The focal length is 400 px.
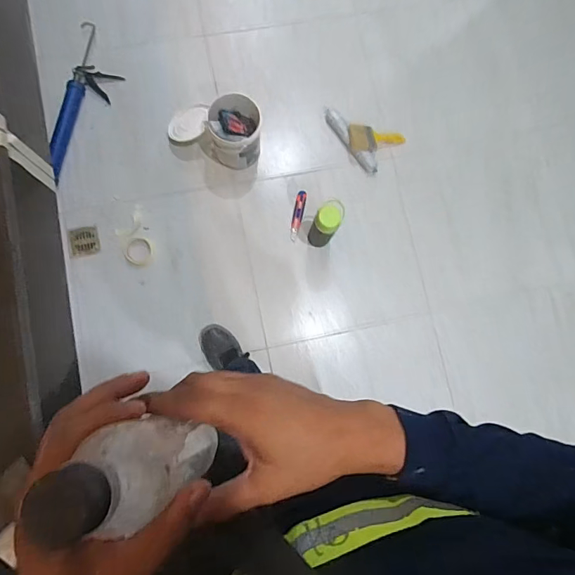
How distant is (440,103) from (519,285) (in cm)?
76.6

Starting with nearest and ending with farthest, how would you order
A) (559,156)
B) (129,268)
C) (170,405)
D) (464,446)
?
(170,405), (464,446), (129,268), (559,156)

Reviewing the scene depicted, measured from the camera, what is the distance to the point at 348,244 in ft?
4.773

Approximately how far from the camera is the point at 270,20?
1.524 m

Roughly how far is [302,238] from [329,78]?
635 millimetres

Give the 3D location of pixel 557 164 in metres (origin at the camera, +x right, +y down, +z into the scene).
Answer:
(1.076, -0.492, 1.591)

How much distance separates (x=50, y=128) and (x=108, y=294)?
0.619m

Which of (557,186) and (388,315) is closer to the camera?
(388,315)

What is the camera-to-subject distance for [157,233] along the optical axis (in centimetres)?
142.7

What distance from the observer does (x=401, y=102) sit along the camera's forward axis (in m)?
1.540

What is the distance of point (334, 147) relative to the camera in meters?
1.491

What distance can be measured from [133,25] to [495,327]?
1.745 m

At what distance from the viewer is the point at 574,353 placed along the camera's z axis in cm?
155.6

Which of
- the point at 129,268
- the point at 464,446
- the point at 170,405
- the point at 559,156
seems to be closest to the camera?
the point at 170,405

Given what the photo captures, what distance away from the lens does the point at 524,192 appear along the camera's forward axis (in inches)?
62.11

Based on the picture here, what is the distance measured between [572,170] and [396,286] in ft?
2.949

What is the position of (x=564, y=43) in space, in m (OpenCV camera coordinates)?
(1.066, -0.936, 1.532)

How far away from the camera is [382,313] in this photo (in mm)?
1425

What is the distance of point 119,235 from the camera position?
1.414 meters

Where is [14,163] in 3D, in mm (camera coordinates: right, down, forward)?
(-443, -201, 646)

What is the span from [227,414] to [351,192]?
1301 mm

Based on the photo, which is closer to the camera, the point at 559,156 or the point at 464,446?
the point at 464,446

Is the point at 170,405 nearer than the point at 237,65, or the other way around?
the point at 170,405
